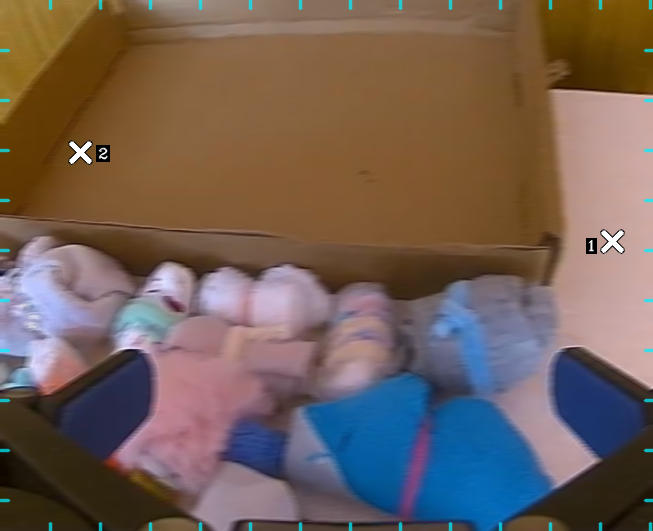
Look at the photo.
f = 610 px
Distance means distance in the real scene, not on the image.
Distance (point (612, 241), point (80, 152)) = 375 mm.
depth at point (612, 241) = 332 mm.
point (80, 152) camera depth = 445 mm.
